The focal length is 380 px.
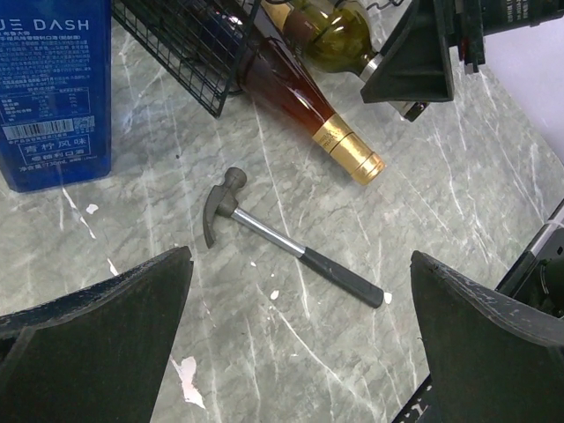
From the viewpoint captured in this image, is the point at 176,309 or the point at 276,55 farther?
the point at 276,55

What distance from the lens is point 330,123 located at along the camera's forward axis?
0.31m

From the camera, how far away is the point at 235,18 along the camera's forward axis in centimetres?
30.2

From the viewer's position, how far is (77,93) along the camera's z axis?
0.648ft

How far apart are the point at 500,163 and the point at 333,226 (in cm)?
29.1

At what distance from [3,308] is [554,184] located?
628 mm

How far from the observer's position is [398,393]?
29.9 centimetres

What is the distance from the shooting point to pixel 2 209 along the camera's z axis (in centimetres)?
25.2

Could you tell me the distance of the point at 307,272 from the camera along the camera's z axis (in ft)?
1.02

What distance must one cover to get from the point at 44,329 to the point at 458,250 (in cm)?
39.0

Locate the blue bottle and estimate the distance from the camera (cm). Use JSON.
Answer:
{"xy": [25, 88], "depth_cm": 18.2}

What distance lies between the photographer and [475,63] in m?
0.28

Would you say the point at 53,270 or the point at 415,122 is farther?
the point at 415,122

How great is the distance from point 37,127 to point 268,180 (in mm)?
172

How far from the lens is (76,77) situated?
0.19 meters

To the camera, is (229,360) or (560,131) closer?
(229,360)

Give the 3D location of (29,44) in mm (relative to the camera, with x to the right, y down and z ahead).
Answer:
(-102, -68, 162)

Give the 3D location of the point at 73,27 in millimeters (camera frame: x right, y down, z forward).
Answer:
(-85, -75, 163)
